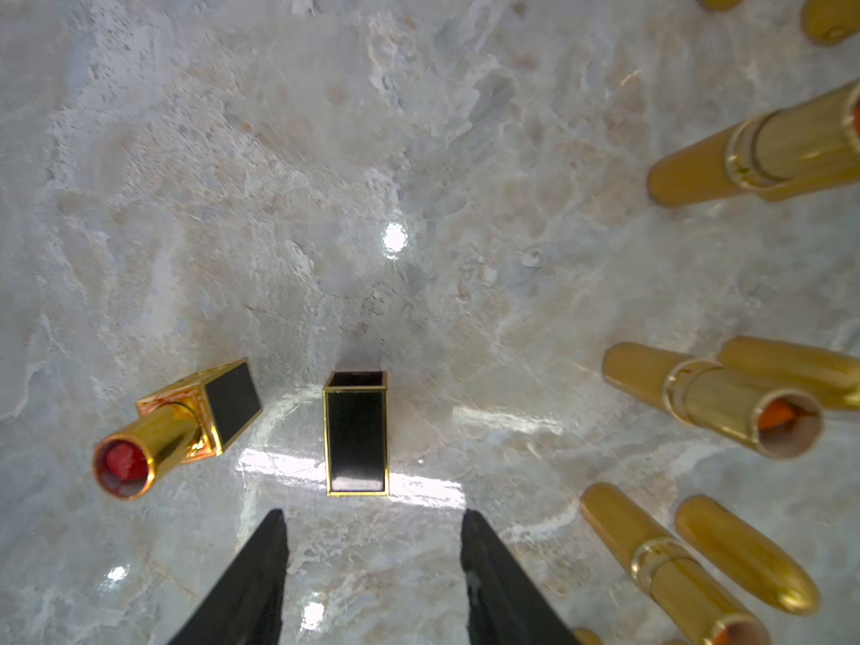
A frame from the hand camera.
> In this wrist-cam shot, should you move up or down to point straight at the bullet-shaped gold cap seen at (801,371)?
up
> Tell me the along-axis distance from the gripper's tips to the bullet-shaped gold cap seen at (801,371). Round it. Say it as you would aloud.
four centimetres
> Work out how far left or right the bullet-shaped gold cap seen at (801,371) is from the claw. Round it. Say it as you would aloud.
fourteen centimetres right
